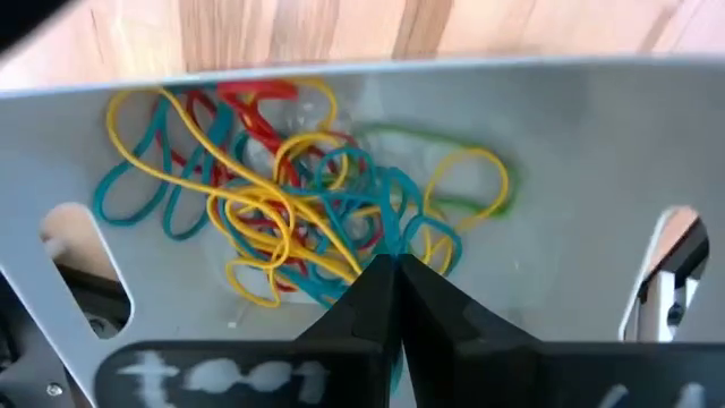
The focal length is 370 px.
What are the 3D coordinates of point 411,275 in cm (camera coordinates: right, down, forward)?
(1.1, 1.7, 8.9)

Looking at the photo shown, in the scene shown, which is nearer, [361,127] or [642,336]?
[361,127]

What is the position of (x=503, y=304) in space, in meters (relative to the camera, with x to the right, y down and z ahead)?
(0.068, 0.047, 0.179)

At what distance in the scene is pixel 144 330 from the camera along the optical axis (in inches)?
6.17

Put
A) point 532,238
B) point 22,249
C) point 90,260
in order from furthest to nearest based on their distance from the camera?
point 90,260 > point 532,238 > point 22,249

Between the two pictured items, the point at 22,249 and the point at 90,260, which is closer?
the point at 22,249

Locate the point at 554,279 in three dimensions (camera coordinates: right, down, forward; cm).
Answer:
(8.6, 3.3, 16.6)

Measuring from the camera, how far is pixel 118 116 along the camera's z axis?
0.446ft

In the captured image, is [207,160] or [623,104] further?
[207,160]

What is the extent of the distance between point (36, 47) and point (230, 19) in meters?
0.092

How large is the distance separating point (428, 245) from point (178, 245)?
0.118 metres

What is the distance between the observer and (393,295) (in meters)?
0.079

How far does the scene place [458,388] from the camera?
58 mm

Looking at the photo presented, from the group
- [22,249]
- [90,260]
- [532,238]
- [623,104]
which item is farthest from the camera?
[90,260]

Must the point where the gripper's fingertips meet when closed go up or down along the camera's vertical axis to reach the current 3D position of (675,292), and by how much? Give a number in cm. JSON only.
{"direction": "down", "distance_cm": 2.0}

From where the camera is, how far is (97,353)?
138mm

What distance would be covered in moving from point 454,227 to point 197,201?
0.403 ft

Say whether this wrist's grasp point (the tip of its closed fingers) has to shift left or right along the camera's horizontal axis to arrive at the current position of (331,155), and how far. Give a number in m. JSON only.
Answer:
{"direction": "left", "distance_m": 0.024}

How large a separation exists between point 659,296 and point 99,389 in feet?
0.691

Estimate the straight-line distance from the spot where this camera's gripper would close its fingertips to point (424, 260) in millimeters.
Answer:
65

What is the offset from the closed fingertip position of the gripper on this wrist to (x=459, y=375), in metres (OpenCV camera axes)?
(0.005, 0.008, -0.052)

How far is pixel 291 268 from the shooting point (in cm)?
18.1

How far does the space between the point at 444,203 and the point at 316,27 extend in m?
0.088

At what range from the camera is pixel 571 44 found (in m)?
0.129

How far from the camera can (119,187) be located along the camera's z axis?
14.3 cm

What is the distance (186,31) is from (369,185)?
9.6 centimetres

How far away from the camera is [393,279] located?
87mm
